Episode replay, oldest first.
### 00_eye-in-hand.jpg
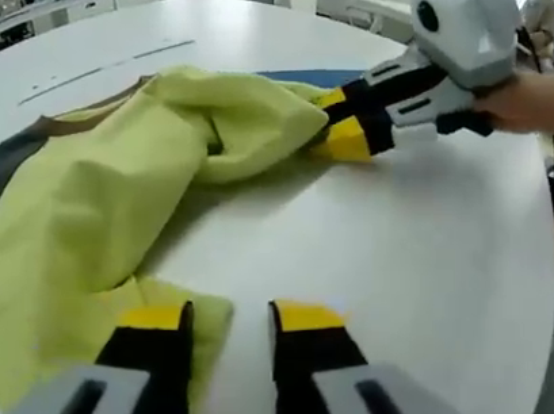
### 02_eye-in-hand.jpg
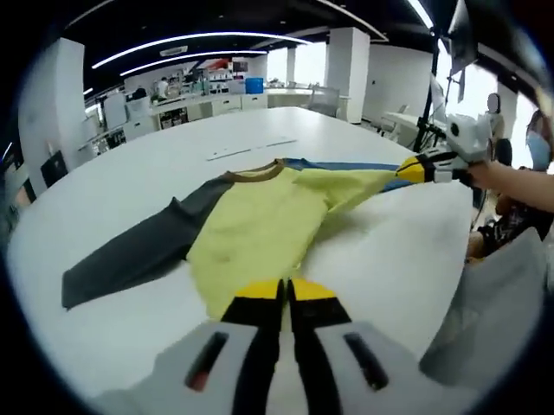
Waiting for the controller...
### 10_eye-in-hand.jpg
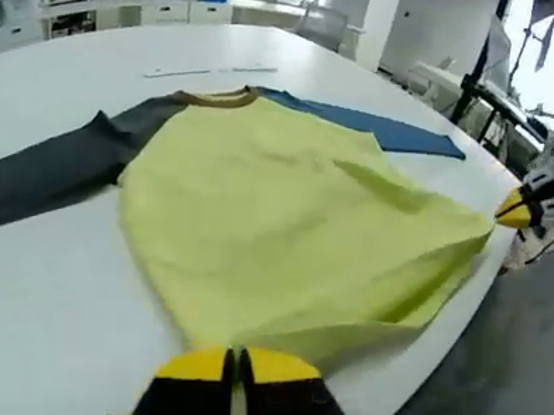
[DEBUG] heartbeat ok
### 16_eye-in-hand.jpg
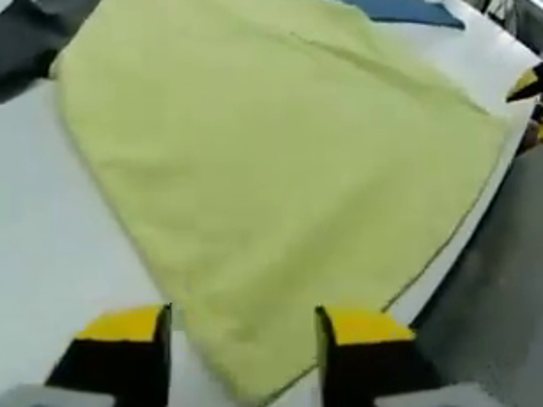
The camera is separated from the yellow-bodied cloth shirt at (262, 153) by 23.4 centimeters.
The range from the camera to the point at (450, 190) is 26.4 centimeters.
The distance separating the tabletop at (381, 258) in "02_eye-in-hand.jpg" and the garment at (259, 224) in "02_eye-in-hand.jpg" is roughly 18.2 centimeters.
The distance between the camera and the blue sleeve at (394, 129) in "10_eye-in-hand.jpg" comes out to 51.8 centimeters.
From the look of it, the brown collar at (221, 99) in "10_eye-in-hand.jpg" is 41.4 centimeters from the camera.
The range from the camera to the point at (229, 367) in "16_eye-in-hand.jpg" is 15.2 centimeters.
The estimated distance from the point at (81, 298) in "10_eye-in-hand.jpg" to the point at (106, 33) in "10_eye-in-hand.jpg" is 94.7 centimeters.
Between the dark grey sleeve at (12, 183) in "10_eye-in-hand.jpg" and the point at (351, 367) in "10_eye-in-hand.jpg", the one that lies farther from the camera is the dark grey sleeve at (12, 183) in "10_eye-in-hand.jpg".
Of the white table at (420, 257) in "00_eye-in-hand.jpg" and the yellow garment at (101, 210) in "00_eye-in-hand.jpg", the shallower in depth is the yellow garment.
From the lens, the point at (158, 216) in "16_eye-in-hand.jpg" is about 18.9 centimeters away.
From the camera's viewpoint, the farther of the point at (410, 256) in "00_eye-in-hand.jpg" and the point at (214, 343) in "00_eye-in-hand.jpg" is the point at (410, 256) in "00_eye-in-hand.jpg".
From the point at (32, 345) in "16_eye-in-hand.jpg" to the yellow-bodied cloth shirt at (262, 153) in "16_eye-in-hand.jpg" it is 17.2 centimeters.
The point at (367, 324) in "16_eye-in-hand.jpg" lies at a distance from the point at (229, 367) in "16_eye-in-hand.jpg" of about 7.2 centimeters.
